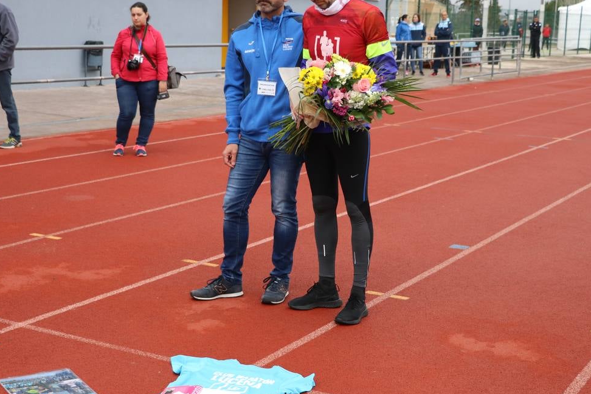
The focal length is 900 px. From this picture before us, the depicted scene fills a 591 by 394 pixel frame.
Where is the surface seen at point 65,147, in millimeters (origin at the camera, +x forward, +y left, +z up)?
(11594, 2970, 640)

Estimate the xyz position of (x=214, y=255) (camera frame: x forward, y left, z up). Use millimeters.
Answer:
(6656, 600, -434)

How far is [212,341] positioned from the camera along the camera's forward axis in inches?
192

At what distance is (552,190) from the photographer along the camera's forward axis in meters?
9.47

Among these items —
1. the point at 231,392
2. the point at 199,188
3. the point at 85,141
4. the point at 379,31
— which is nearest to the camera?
the point at 231,392

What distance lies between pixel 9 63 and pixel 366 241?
7355mm

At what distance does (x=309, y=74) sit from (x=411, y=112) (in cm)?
1228

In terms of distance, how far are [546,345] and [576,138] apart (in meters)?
9.37

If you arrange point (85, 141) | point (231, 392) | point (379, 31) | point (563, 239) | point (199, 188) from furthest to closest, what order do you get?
1. point (85, 141)
2. point (199, 188)
3. point (563, 239)
4. point (379, 31)
5. point (231, 392)

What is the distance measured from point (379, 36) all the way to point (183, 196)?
4.19m

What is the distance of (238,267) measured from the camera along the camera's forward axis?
5.67 m

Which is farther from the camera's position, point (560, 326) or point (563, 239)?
point (563, 239)

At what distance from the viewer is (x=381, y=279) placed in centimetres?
617

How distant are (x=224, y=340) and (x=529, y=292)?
7.19 feet

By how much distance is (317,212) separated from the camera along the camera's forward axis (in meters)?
5.33

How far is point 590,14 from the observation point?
1972 inches

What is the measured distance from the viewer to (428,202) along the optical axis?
879 cm

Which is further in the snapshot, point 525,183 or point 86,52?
point 86,52

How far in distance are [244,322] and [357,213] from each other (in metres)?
0.90

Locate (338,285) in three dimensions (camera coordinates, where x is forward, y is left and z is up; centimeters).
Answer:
(601, -29, -59)

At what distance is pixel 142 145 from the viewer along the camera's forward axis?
36.4ft

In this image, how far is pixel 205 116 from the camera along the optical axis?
614 inches

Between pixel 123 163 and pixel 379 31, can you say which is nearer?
pixel 379 31
